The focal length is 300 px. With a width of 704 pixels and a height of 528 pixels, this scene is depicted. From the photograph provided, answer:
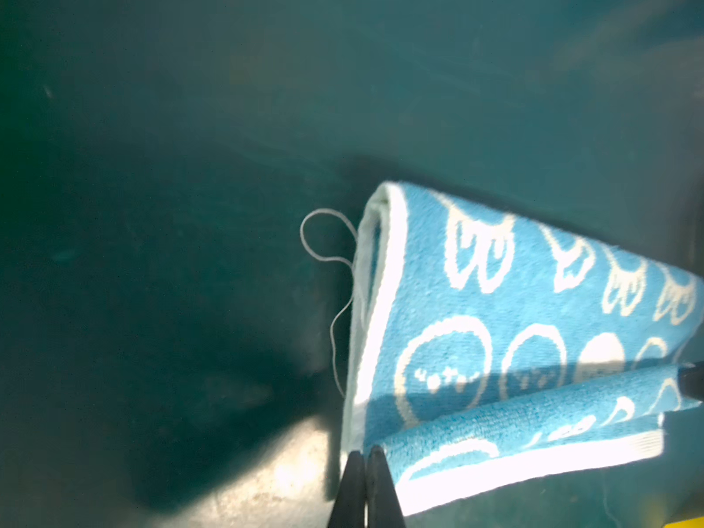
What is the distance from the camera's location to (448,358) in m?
0.117

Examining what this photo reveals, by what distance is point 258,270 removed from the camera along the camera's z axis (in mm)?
104

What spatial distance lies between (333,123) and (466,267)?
0.237ft

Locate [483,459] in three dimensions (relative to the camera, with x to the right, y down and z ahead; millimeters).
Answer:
(57, 78, 121)

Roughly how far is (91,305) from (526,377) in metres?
0.170

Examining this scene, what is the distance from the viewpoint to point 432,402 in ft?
0.380

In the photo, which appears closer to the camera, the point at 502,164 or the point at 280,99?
the point at 280,99

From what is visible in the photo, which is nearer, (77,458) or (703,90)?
(77,458)

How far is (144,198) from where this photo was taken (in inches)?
3.61

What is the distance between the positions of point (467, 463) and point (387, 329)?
0.068 m

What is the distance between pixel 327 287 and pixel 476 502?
13.5cm

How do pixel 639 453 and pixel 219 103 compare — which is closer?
pixel 219 103

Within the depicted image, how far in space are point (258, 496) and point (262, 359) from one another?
4.8cm

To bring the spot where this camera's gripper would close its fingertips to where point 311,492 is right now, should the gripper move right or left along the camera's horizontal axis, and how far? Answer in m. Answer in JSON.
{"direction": "left", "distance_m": 0.020}

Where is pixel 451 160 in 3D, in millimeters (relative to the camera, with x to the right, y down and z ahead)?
(45, -43, 133)

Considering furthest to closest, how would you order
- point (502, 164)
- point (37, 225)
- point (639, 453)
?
point (639, 453)
point (502, 164)
point (37, 225)

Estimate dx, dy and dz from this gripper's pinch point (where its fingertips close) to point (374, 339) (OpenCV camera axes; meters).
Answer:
(0.004, -0.029, 0.010)

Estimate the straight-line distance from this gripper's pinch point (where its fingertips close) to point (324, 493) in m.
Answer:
0.042

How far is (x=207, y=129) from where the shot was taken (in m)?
0.097

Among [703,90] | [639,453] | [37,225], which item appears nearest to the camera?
[37,225]

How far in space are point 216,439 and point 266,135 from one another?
98 millimetres

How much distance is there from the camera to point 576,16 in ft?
0.530

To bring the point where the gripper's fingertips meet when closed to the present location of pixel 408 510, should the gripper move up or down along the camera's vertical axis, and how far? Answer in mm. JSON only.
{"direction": "down", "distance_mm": 39}

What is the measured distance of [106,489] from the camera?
0.294 ft

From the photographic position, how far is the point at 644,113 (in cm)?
19.2

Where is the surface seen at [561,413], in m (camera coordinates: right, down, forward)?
(0.099, 0.066, 0.132)

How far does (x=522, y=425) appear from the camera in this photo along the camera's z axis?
12.2 centimetres
